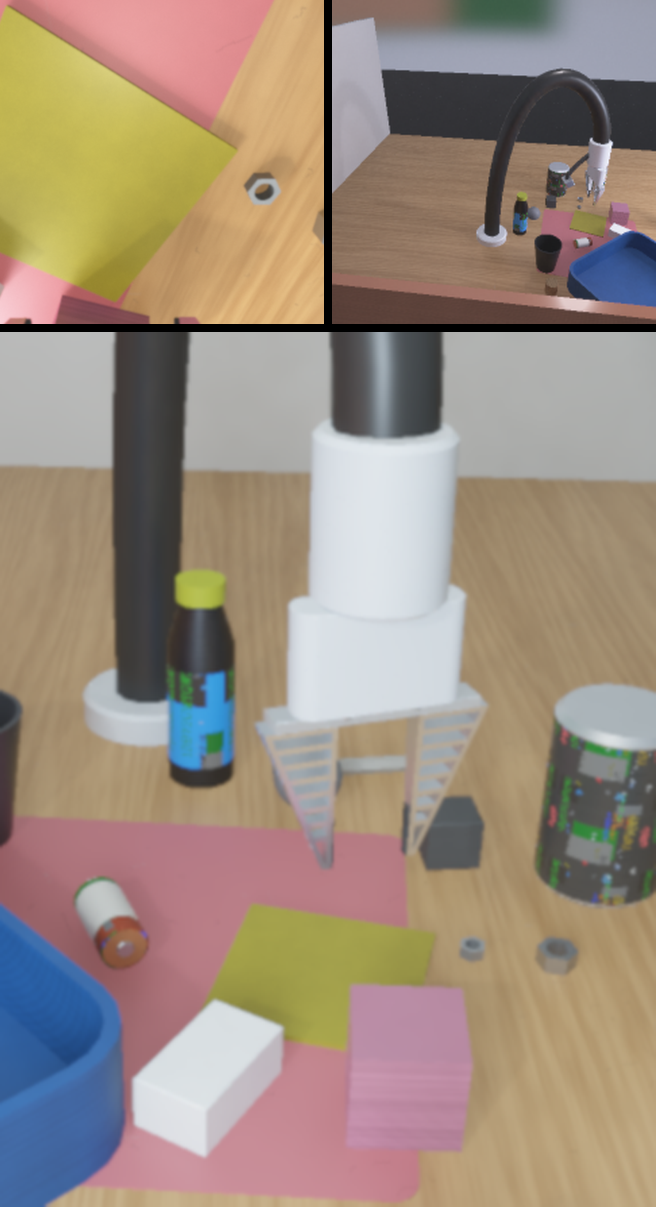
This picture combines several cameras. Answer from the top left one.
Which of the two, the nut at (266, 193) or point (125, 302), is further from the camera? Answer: Point (125, 302).
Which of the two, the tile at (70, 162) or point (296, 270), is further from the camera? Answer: Point (296, 270).
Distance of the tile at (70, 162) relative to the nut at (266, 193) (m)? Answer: 0.089 m.
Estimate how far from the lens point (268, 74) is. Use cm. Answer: 13.9 cm.
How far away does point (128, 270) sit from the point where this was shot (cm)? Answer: 16.9 cm.
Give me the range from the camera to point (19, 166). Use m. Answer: 0.142 m.
